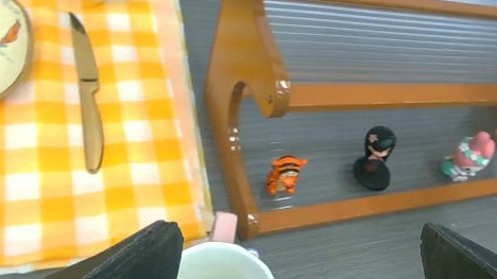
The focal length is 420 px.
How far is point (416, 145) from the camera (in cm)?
54.9
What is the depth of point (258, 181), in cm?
43.8
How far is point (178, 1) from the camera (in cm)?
54.3
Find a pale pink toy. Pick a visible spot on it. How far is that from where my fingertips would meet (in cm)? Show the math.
Where the fingertips would meet: at (300, 232), depth ≈ 14.9 cm
Pale pink toy: at (473, 155), depth ≈ 47.9 cm
Ahead = object depth - fingertip depth = 47.9 - 14.9 = 33.0 cm
Right of the fingertips ≈ 19.1 cm
Down from the fingertips ≈ -4.8 cm
Total distance = √(ahead² + right² + down²) = √(33.0² + 19.1² + (-4.8)²) = 38.4 cm
